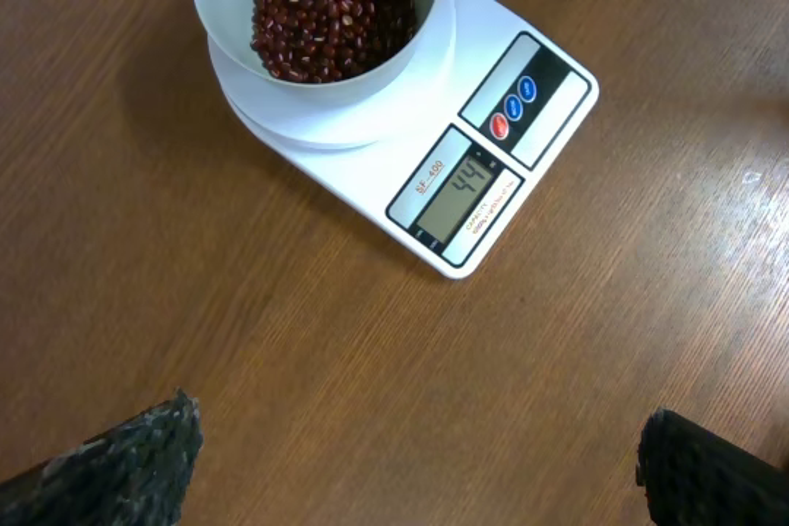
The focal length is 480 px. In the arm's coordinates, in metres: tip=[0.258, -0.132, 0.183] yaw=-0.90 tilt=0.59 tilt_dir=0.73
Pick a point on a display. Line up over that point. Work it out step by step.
Display: at (466, 183)
Going straight down, the gripper lands at: (438, 360)
Gap right in the picture: about 0.016 m
Gap up in the picture: about 0.104 m
Picture right, in the arm's axes = (cos(yaw), sin(yaw)) = (cos(-0.90), sin(-0.90)) = (0.622, -0.783)
Picture up, in the arm's axes = (-sin(yaw), cos(yaw)) = (0.783, 0.622)
Move = gap right * picture right + gap up * picture up = 0.016 * (0.622, -0.783) + 0.104 * (0.783, 0.622) = (0.091, 0.052) m
Target = tip + move = (0.258, -0.132) + (0.091, 0.052) = (0.349, -0.080) m
Distance to move = sqrt(0.091^2 + 0.052^2) = 0.105 m
Lined up to begin with (within 0.02 m)? 0.105 >= 0.02, so no
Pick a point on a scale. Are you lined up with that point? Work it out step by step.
Scale: at (434, 154)
Going straight down, the gripper lands at: (438, 360)
Gap right in the picture: about -0.003 m
Gap up in the picture: about 0.122 m
Picture right, in the arm's axes = (cos(yaw), sin(yaw)) = (cos(-0.90), sin(-0.90)) = (0.622, -0.783)
Picture up, in the arm's axes = (-sin(yaw), cos(yaw)) = (0.783, 0.622)
Move = gap right * picture right + gap up * picture up = -0.003 * (0.622, -0.783) + 0.122 * (0.783, 0.622) = (0.094, 0.078) m
Target = tip + move = (0.258, -0.132) + (0.094, 0.078) = (0.352, -0.054) m
Distance to move = sqrt(0.094^2 + 0.078^2) = 0.122 m
Lined up (within 0.02 m)? 0.122 >= 0.02, so no
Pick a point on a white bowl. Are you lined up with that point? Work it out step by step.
White bowl: at (366, 82)
Going straight down, the gripper lands at: (438, 360)
Gap right in the picture: about -0.035 m
Gap up in the picture: about 0.140 m
Picture right, in the arm's axes = (cos(yaw), sin(yaw)) = (cos(-0.90), sin(-0.90)) = (0.622, -0.783)
Picture up, in the arm's axes = (-sin(yaw), cos(yaw)) = (0.783, 0.622)
Move = gap right * picture right + gap up * picture up = -0.035 * (0.622, -0.783) + 0.140 * (0.783, 0.622) = (0.088, 0.114) m
Target = tip + move = (0.258, -0.132) + (0.088, 0.114) = (0.346, -0.018) m
Distance to move = sqrt(0.088^2 + 0.114^2) = 0.144 m
Lined up (within 0.02 m)? 0.144 >= 0.02, so no
